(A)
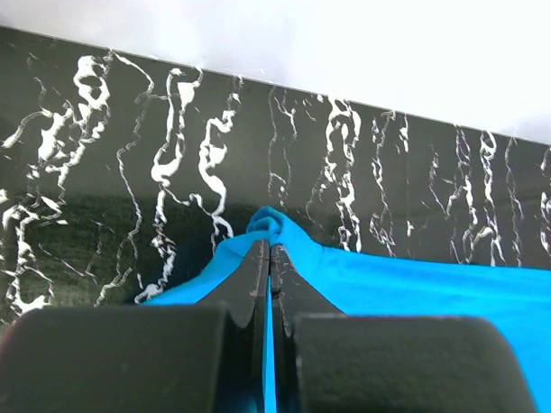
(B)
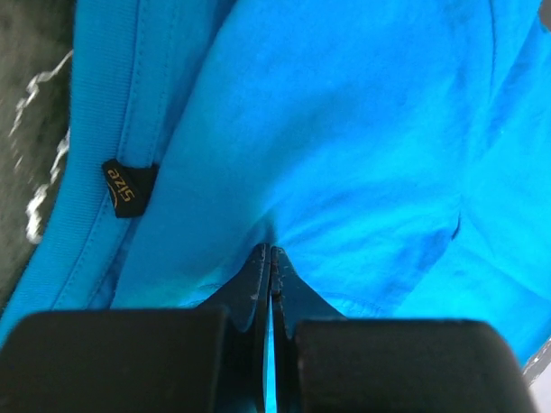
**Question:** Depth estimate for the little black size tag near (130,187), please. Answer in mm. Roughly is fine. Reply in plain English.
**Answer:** Relative to the camera, the little black size tag near (130,187) sits at a depth of 106 millimetres.

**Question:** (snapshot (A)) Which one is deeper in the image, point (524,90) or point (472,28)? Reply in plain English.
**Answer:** For point (472,28) versus point (524,90), the deeper object is point (524,90).

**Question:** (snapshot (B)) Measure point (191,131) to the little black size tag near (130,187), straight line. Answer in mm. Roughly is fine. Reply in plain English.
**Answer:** Point (191,131) and the little black size tag near (130,187) are 25 millimetres apart.

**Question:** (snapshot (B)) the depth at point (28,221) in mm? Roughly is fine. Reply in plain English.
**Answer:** Relative to the camera, point (28,221) sits at a depth of 102 millimetres.

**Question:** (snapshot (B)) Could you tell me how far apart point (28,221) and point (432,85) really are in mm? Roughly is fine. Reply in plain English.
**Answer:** The 3D distance between point (28,221) and point (432,85) comes to 158 millimetres.

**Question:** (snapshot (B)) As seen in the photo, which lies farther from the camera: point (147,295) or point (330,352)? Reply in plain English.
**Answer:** For point (147,295) versus point (330,352), the deeper object is point (147,295).

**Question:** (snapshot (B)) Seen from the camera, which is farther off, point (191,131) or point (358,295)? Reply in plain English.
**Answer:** Looking at point (191,131) and point (358,295), the one further back is point (358,295).

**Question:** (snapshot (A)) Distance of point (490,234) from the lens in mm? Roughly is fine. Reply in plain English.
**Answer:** The depth of point (490,234) is 426 millimetres.

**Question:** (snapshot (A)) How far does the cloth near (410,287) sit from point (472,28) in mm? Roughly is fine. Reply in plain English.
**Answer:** Measured point to point, point (472,28) and the cloth near (410,287) are 239 millimetres apart.

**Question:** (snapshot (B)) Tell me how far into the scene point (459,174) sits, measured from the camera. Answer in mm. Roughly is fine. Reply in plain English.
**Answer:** Point (459,174) appears at a camera distance of 183 millimetres.

